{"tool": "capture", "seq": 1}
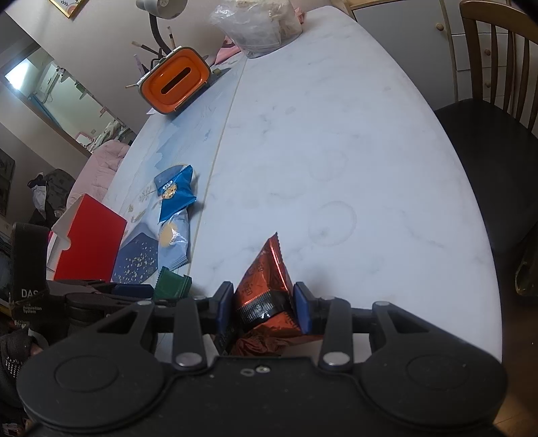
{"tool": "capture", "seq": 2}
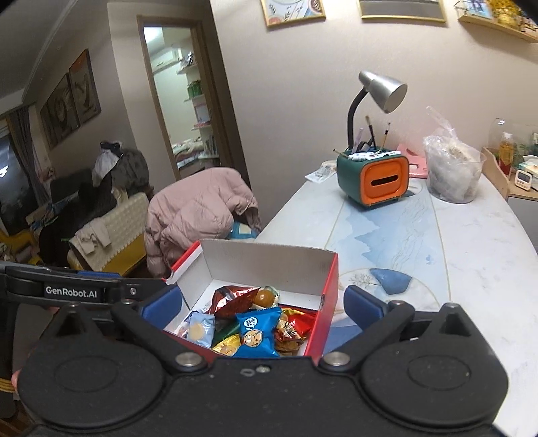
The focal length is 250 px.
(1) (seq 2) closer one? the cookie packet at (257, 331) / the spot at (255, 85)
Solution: the cookie packet at (257, 331)
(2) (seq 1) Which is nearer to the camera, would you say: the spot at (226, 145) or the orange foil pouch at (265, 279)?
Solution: the orange foil pouch at (265, 279)
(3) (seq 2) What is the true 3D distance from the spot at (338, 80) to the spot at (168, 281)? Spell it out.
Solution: one hundred five centimetres
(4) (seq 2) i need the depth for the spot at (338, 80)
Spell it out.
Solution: ninety-four centimetres
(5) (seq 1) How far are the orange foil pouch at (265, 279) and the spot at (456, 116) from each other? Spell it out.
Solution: seventy-four centimetres
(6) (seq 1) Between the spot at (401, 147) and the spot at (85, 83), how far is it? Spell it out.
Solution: one hundred fifty-two centimetres
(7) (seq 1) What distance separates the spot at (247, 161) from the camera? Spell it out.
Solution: thirty-three centimetres
